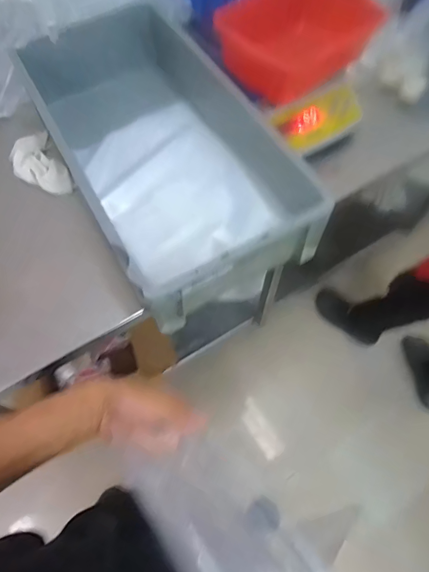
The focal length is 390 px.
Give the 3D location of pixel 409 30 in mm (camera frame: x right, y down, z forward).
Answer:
(437, -572, 873)

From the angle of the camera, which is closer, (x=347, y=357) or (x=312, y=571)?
(x=312, y=571)

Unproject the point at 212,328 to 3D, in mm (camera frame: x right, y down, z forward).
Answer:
(-7, 153, 1382)

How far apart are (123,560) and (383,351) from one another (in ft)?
4.66

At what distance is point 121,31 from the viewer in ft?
3.11

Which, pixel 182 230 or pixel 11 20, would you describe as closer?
pixel 182 230

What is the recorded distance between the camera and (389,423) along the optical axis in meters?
1.51

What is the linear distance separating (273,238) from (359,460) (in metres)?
1.32

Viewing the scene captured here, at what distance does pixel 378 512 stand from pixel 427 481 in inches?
8.26

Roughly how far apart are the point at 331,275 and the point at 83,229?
1.05m

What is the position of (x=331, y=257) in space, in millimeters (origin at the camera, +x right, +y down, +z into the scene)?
(447, -109, 1484)

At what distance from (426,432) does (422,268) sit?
2.577 ft

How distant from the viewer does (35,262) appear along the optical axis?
75.3 centimetres

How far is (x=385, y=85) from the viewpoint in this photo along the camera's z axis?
3.165 ft

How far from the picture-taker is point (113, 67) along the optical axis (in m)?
0.97

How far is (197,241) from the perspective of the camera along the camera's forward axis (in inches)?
28.78

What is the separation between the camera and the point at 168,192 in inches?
31.10

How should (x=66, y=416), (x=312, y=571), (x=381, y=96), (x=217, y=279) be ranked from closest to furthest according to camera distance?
(x=312, y=571), (x=66, y=416), (x=217, y=279), (x=381, y=96)

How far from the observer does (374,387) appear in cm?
156.6

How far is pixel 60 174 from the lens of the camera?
0.80 m

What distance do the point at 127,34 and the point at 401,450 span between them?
163.9cm

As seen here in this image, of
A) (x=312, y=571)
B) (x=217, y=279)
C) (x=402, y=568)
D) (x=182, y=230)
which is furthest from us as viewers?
(x=402, y=568)

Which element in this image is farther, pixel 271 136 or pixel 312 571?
pixel 271 136
